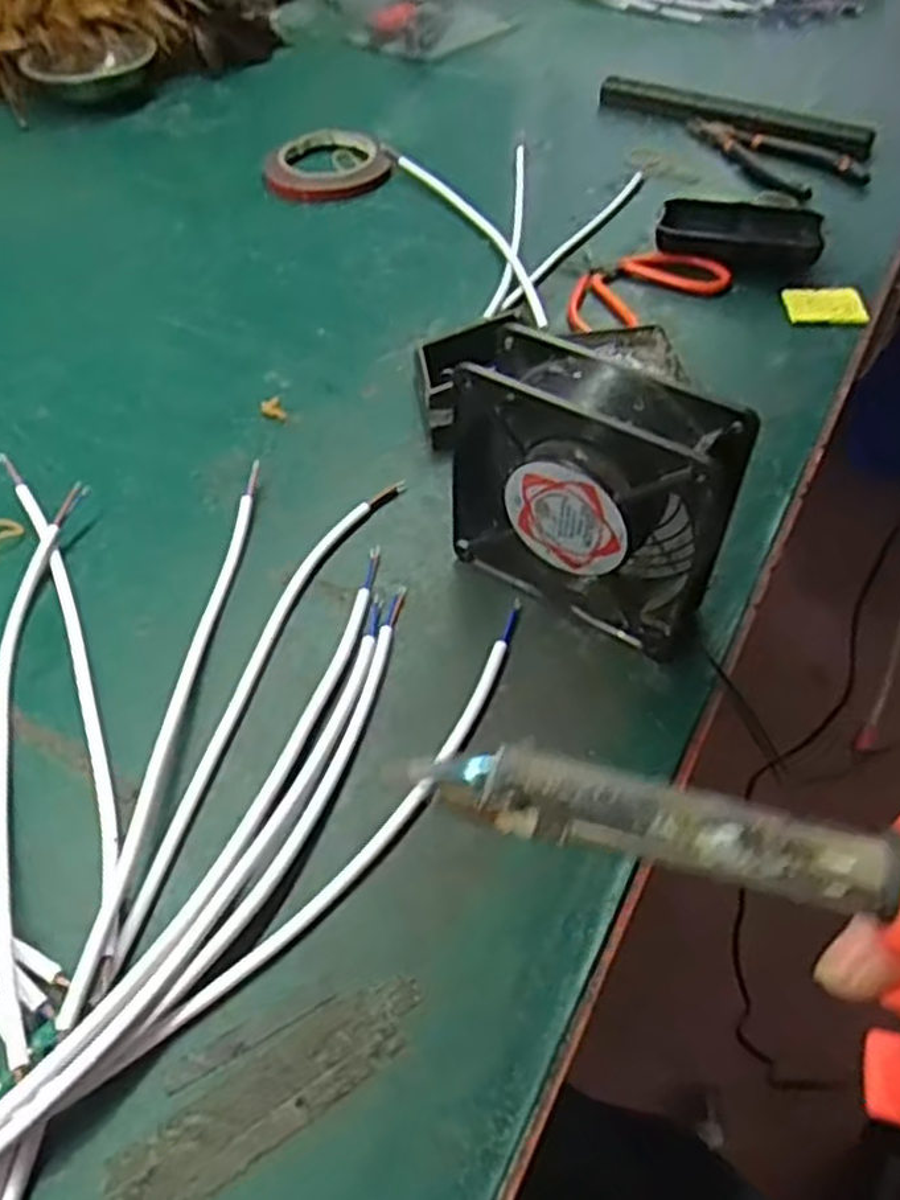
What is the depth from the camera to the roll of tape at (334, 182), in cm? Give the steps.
Opposite edges: (262, 171), (396, 158)
Physical span across the view ≈ 11.1 cm
Span in pixels = √((396 - 262)² + (171 - 158)²) = 135 px
Focal length ≈ 880 px
Depth = focal length × physical span / span in pixels = 880 × 11.1 / 135 = 72.4 cm
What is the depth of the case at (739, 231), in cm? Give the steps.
Opposite edges: (655, 230), (825, 242)
Physical span across the view ≈ 11.9 cm
Span in pixels = √((825 - 655)² + (242 - 230)²) = 170 px
Depth = focal length × physical span / span in pixels = 880 × 11.9 / 170 = 61.6 cm
